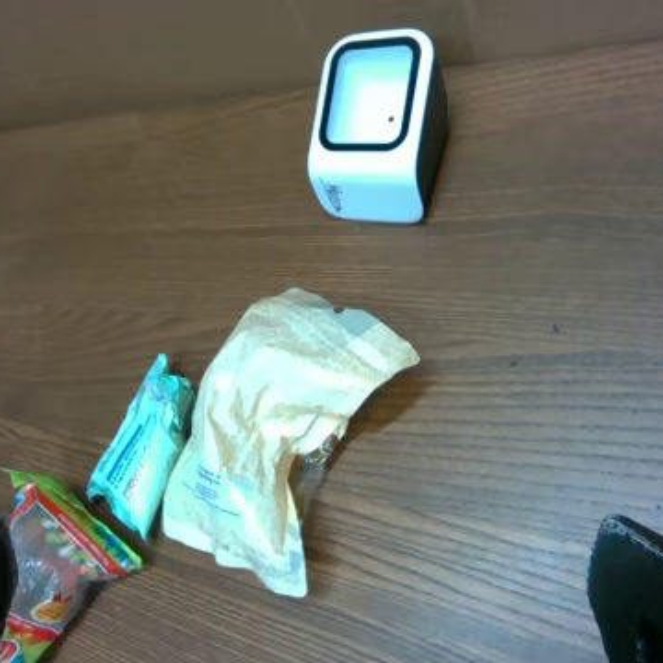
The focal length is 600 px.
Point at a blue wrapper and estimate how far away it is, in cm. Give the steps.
Pixel: (129, 477)
Edge pixels: (116, 514), (172, 374)
Size in the image = √((172 − 116)² + (514 − 374)²) = 151 px
Real size ≈ 11.5 cm
Depth = focal length × real size ÷ size in the image = 600 × 11.5 ÷ 151 = 45.7 cm
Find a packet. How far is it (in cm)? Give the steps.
Pixel: (310, 352)
Edge pixels: (217, 561), (338, 311)
Size in the image = √((338 − 217)² + (561 − 311)²) = 278 px
Real size ≈ 19.1 cm
Depth = focal length × real size ÷ size in the image = 600 × 19.1 ÷ 278 = 41.2 cm
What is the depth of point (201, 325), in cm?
52.3
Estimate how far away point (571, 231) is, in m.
0.415
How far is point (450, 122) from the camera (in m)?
0.499
